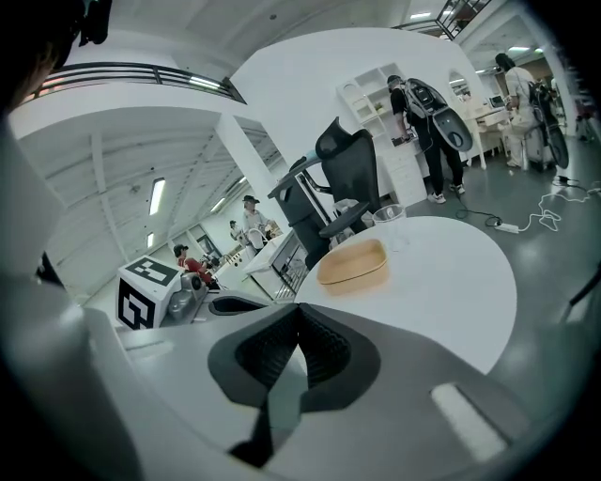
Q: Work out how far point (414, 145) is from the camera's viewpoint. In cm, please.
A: approx. 129.9 cm
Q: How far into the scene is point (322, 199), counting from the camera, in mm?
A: approx. 1187 mm
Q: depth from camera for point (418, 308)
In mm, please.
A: approx. 187 mm
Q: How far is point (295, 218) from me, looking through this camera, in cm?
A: approx. 130.5 cm
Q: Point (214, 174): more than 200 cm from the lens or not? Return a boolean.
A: true
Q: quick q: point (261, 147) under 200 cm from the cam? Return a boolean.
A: false
